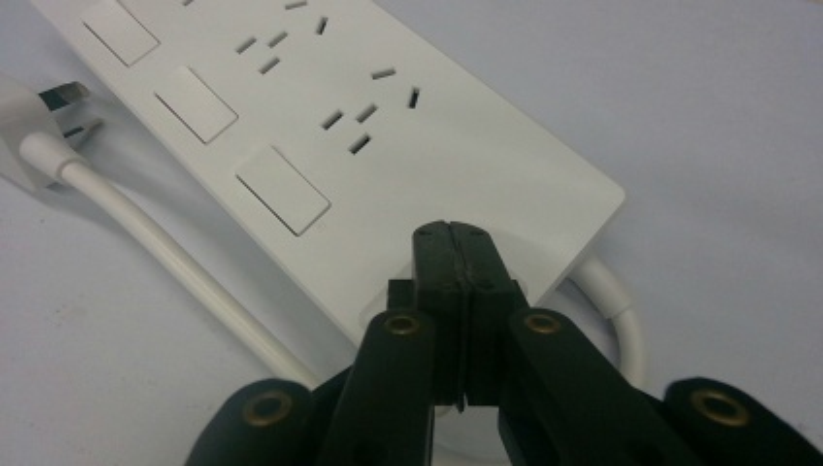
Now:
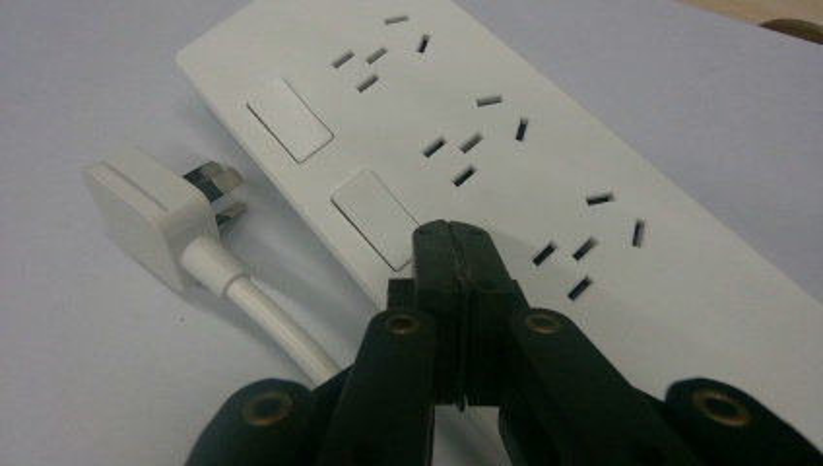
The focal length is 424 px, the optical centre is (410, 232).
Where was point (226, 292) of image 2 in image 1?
[60, 174]
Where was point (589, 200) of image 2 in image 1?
[374, 75]
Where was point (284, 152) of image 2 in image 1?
[115, 58]
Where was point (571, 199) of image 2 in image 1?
[358, 74]
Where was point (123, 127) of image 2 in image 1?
out of view
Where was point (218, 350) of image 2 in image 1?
[75, 242]
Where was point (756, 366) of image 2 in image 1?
[498, 188]
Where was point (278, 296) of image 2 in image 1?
[130, 193]
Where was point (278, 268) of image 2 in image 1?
[131, 171]
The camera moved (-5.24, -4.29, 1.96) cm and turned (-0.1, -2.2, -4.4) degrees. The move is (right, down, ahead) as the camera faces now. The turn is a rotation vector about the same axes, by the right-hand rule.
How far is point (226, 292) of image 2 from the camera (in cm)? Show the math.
Match in image 1: (60, 174)
Lens distortion: small
Corrected for the turn = (60, 174) rotated by (0.1, 2.2, 4.4) degrees = (92, 150)
Parallax in y = 150 − 292 = -142 px
Pixels from centre = 150 − 232 = -82 px
Depth = (focal length × move down − pixels from centre × move ahead) / parallax = (424 × (-4.29) − (-82) × 1.96) / (-142) = (-1818.96 − (-160.72)) / (-142) = -1658.24 / (-142) = 11.7 cm
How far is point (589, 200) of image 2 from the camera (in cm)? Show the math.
Match in image 1: (374, 75)
Lens distortion: small
Corrected for the turn = (374, 75) rotated by (0.1, 2.2, 4.4) degrees = (402, 73)
Parallax in x = 402 − 589 = -187 px
Pixels from centre = 402 − 410 = -8 px
Depth = (focal length × move right − pixels from centre × move ahead) / parallax = (424 × (-5.24) − (-8) × 1.96) / (-187) = (-2221.76 − (-15.68)) / (-187) = -2206.08 / (-187) = 11.8 cm
